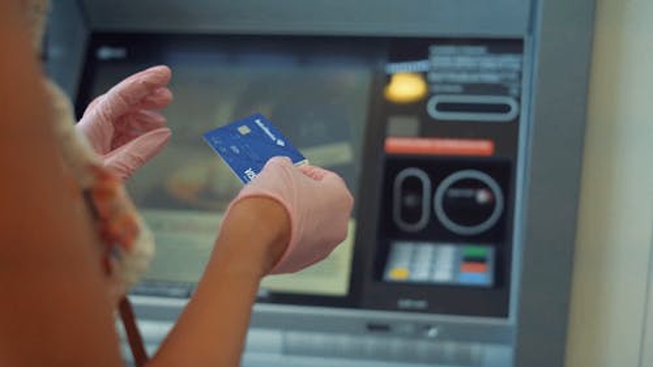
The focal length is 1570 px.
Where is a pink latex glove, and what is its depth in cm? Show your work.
Location: (304, 209)
Edges: (280, 157), (325, 256)
Size in pixels = √((325 − 280)² + (256 − 157)²) = 109 px
True size ≈ 9.0 cm
Distance from the camera = focal length × true size ÷ size in pixels = 1570 × 9.0 ÷ 109 = 129.6 cm
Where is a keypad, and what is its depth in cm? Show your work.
Location: (440, 263)
Edges: (388, 261), (494, 265)
Size in pixels = √((494 − 388)² + (265 − 261)²) = 106 px
True size ≈ 11.6 cm
Distance from the camera = focal length × true size ÷ size in pixels = 1570 × 11.6 ÷ 106 = 171.8 cm
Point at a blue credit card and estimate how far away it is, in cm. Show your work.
Location: (251, 145)
Edges: (204, 139), (303, 156)
Size in pixels = √((303 − 204)² + (156 − 139)²) = 100 px
True size ≈ 9.1 cm
Distance from the camera = focal length × true size ÷ size in pixels = 1570 × 9.1 ÷ 100 = 142.9 cm
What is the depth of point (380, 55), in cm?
181.3
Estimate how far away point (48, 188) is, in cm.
102.0
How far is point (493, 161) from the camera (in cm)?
174.7
